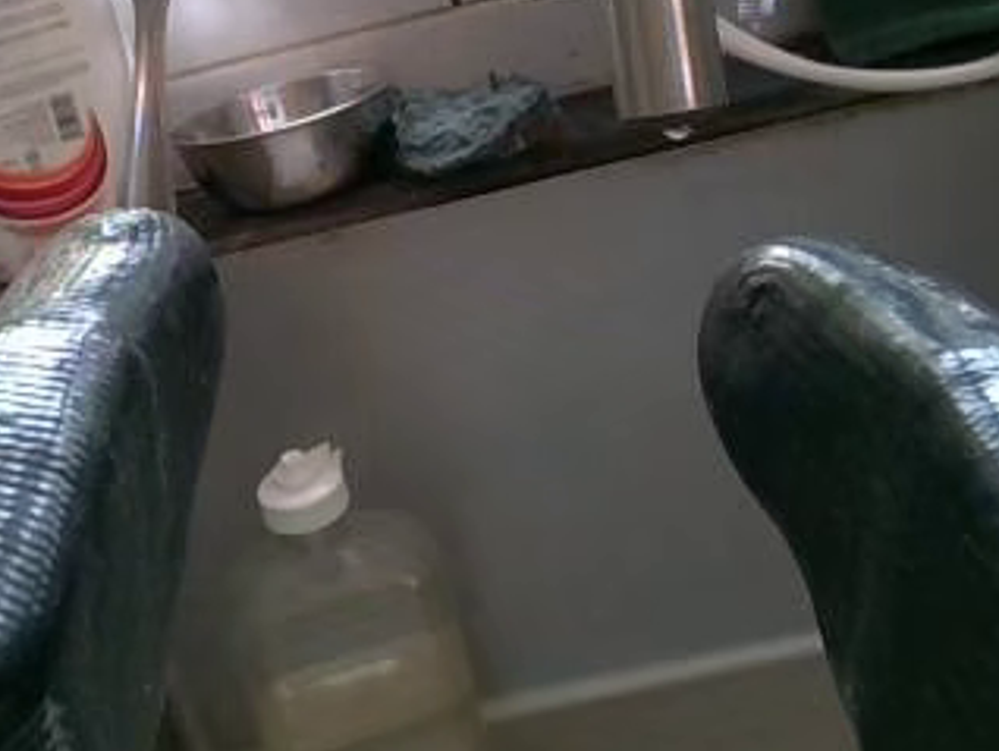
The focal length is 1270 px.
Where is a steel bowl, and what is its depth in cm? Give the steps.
Location: (278, 146)
Edges: (191, 168), (389, 119)
Apparent span = √((389 − 191)² + (168 − 119)²) = 204 px
Real span ≈ 7.5 cm
Distance = focal length × real span / apparent span = 1270 × 7.5 / 204 = 46.7 cm
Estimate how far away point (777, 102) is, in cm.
44.5
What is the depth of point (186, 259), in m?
0.094
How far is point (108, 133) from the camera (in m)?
0.458
